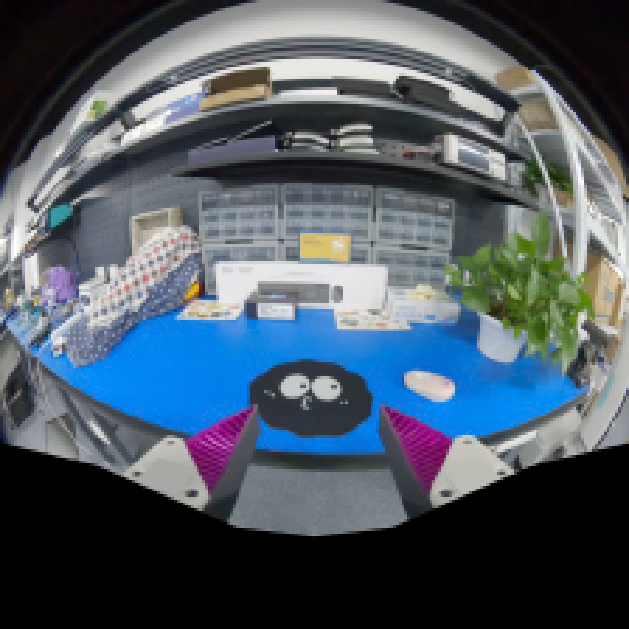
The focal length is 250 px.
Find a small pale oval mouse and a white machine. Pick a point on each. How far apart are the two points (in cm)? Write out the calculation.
Small pale oval mouse: at (428, 386), depth ≈ 39.2 cm
White machine: at (313, 285), depth ≈ 74.3 cm
Offset across the image ≈ 30.0 cm
Depth offset = 74.3 − 39.2 = 35.1 cm
Straight-line distance = √(offset across the image² + depth offset²) = √(30.0² + 35.1²) = 46.2 cm
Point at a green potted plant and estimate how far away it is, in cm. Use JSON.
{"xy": [518, 296], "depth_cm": 36.3}
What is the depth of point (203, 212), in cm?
73.3
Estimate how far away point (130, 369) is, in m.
0.433
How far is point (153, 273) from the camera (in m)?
0.667
